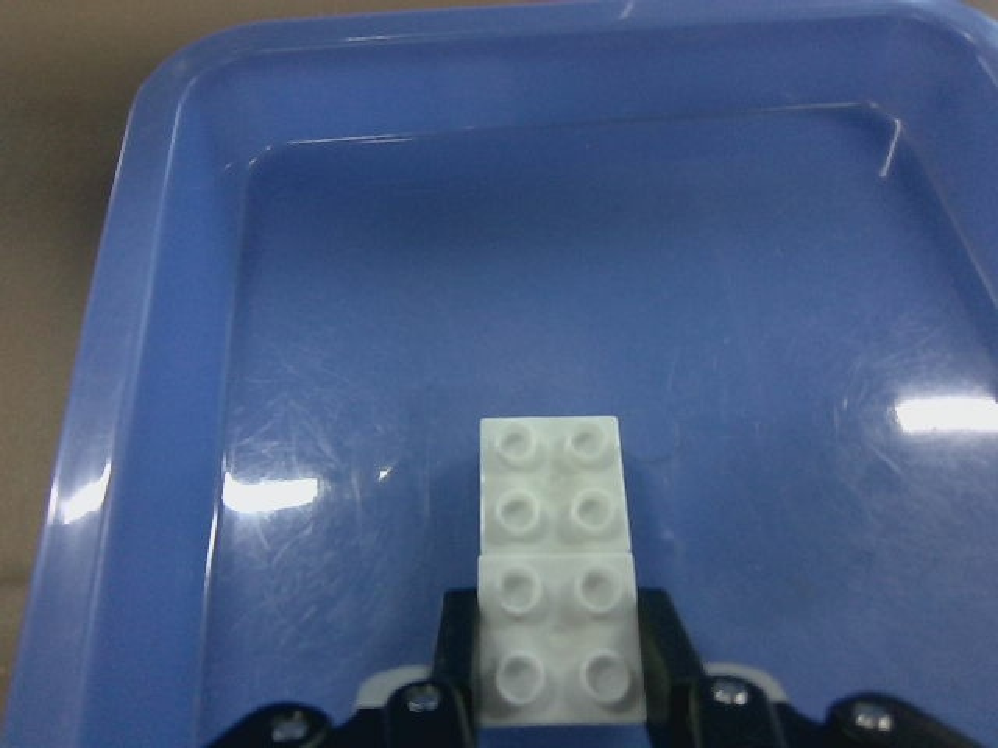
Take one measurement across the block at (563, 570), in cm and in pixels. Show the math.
Actual span ≈ 3.2 cm
Opposite edges: (478, 572), (633, 570)
Apparent span = √((633 - 478)² + (572 - 570)²) = 155 px
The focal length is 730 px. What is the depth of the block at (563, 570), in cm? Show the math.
Depth = focal length · actual span / apparent span = 730 · 3.2 / 155 = 15.1 cm
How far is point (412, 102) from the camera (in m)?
0.235
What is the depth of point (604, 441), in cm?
16.1
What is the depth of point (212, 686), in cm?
16.0
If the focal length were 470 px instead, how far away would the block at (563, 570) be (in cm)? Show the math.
Depth = focal length · actual span / apparent span = 470 · 3.2 / 155 = 9.7 cm
